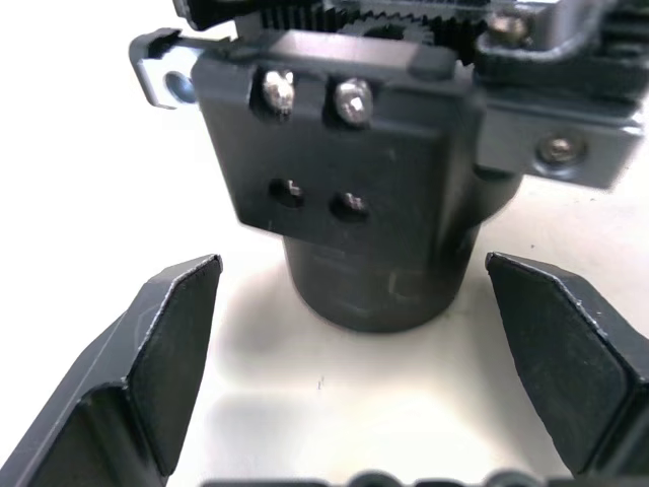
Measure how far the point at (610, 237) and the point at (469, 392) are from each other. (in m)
Around 0.063 meters, point to point.
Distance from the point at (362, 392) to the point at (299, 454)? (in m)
About 0.019 meters.
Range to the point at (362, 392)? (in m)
About 0.089 meters from the camera.
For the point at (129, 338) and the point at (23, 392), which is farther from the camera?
I'd go with the point at (23, 392).
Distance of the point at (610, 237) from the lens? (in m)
Roughly 0.109 meters from the viewpoint.
